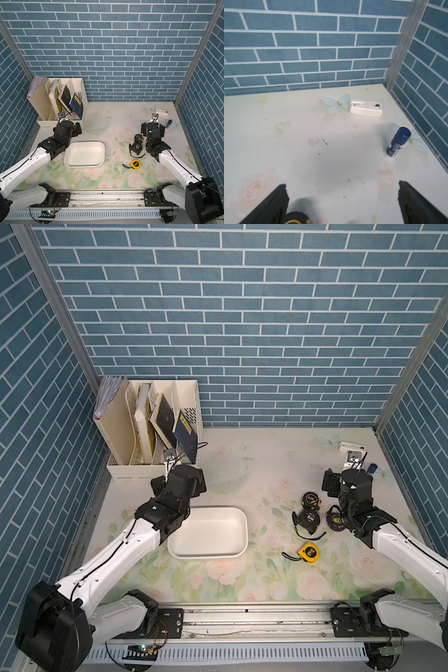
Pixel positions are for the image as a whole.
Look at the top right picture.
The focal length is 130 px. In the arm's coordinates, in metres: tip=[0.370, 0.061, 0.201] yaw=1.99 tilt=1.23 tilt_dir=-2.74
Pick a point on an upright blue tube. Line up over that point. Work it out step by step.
Upright blue tube: pixel (398, 143)
Where the gripper would land: (335, 223)
Offset right in the picture ≈ 0.132 m
Offset up in the picture ≈ 0.126 m
Picture right, in the arm's axes = (cos(yaw), sin(yaw)) = (cos(1.99), sin(1.99)) = (-0.407, 0.913)
Picture up, in the arm's axes = (-sin(yaw), cos(yaw)) = (-0.913, -0.407)
Move = offset right × picture right + offset up × picture up = 0.132 × (-0.407, 0.913) + 0.126 × (-0.913, -0.407) = (-0.169, 0.069) m
New position = tip + move = (0.370, 0.061) + (-0.169, 0.069) = (0.201, 0.130) m
Length of the move = √((-0.169)² + 0.069²) = 0.183 m
Lined up before the move (within 0.02 m)? 0.183 ≥ 0.02, so no
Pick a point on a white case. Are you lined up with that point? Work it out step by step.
White case: pixel (366, 109)
Where the gripper would land: (335, 223)
Offset right in the picture ≈ 0.088 m
Offset up in the picture ≈ 0.267 m
Picture right, in the arm's axes = (cos(yaw), sin(yaw)) = (cos(1.99), sin(1.99)) = (-0.407, 0.913)
Picture up, in the arm's axes = (-sin(yaw), cos(yaw)) = (-0.913, -0.407)
Move = offset right × picture right + offset up × picture up = 0.088 × (-0.407, 0.913) + 0.267 × (-0.913, -0.407) = (-0.280, -0.028) m
New position = tip + move = (0.370, 0.061) + (-0.280, -0.028) = (0.090, 0.033) m
Length of the move = √((-0.280)² + (-0.028)²) = 0.281 m
Lined up (within 0.02 m)? 0.281 ≥ 0.02, so no
